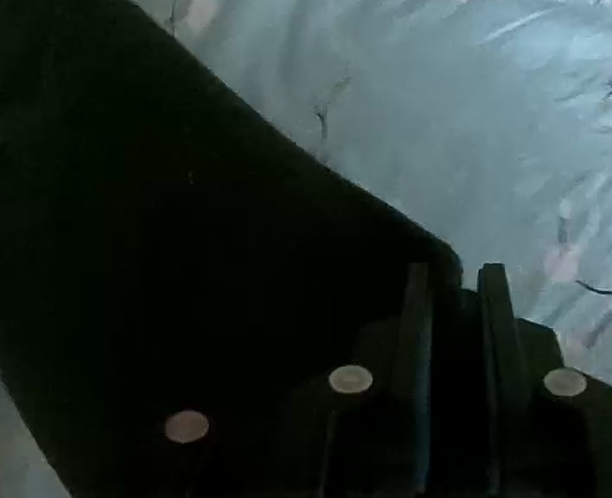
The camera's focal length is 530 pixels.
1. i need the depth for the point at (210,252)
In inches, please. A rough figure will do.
Approx. 6 inches.
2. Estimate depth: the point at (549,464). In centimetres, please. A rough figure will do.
Approx. 6 centimetres.
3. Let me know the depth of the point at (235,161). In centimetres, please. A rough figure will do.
Approx. 15 centimetres.
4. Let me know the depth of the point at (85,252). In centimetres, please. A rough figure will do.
Approx. 16 centimetres.
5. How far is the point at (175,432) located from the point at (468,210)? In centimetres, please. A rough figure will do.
Approx. 18 centimetres.
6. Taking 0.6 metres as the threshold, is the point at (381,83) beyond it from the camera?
No.
